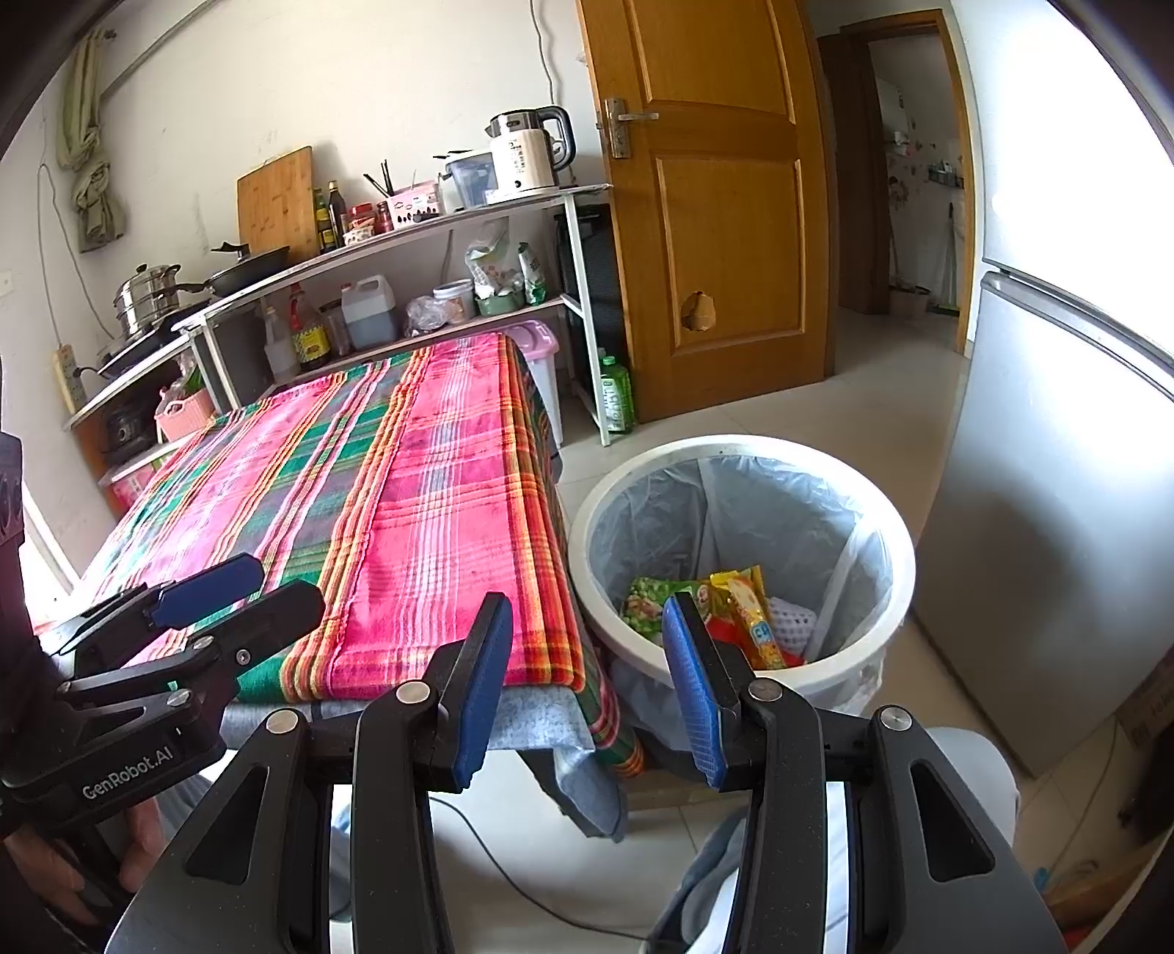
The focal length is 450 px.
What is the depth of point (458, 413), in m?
0.408
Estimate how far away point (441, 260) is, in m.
1.289
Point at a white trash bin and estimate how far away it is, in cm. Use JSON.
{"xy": [695, 508], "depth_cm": 40.2}
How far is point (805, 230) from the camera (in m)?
1.149
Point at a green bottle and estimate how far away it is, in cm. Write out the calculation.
Position in the image: (617, 385)
Endpoints: (615, 359), (620, 432)
Size in the image = √((620 − 615)² + (432 − 359)²) = 73 px
True size ≈ 21.4 cm
Distance = focal length × true size / size in the image = 450 × 21.4 / 73 = 131.9 cm
